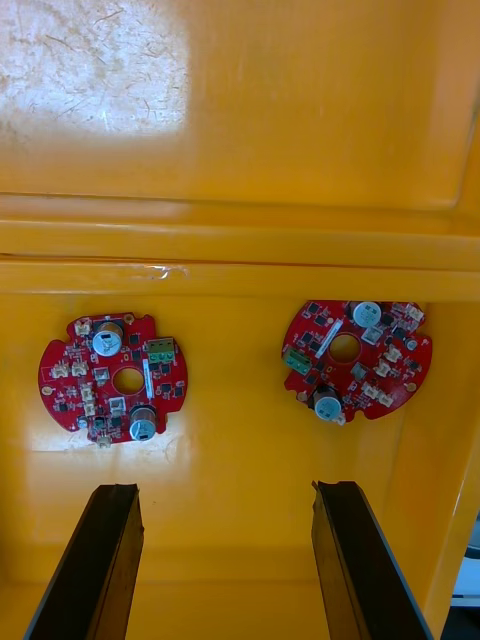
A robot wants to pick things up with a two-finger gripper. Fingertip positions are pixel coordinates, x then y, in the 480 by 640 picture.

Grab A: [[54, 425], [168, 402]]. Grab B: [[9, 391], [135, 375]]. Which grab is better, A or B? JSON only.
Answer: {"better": "A", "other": "slips"}

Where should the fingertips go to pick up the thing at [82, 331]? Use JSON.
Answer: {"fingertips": [[36, 398], [169, 415]]}

